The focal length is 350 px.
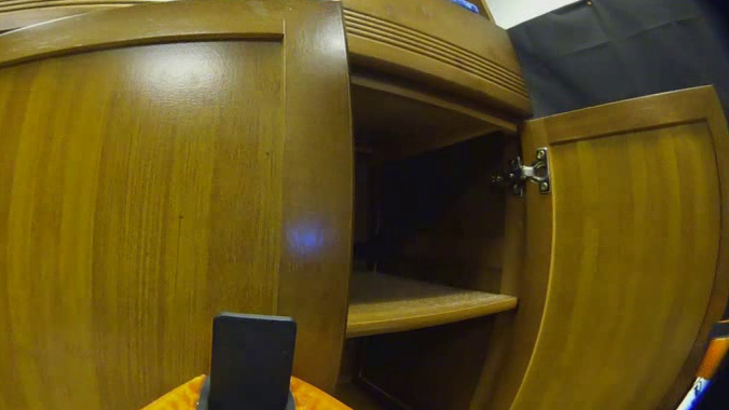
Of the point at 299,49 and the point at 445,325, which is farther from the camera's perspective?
the point at 445,325

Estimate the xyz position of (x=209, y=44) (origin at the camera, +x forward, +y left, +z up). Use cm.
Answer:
(14.2, 6.9, 9.2)

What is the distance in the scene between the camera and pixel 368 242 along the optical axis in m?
0.65

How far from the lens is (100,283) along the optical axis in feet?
0.39

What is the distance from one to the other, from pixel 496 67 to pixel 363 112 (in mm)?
176

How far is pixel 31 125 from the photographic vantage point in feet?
0.36

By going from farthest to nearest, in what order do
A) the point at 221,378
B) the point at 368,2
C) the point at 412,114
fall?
the point at 412,114 → the point at 368,2 → the point at 221,378

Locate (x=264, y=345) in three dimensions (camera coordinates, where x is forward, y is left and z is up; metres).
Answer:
(0.111, 0.032, -0.058)

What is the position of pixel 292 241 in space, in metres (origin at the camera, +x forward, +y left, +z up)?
(0.148, 0.031, -0.018)

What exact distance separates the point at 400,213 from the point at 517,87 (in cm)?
31.0

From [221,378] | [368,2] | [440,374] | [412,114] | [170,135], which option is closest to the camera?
[221,378]

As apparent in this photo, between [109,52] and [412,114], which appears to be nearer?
[109,52]

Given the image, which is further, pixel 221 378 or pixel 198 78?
pixel 198 78

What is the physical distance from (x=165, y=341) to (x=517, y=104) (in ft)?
1.34

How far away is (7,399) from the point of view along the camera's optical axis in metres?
0.09

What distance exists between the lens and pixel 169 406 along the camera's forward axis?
85 millimetres

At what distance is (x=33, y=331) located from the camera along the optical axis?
4.01 inches

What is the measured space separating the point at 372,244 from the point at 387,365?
10.03 inches

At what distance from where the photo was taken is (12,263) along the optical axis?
10.1 centimetres

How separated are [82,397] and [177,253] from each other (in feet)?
0.36

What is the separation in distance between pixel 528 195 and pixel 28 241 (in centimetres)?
43.3

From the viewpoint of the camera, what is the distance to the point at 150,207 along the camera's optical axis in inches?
5.08

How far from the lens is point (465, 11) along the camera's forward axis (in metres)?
0.36
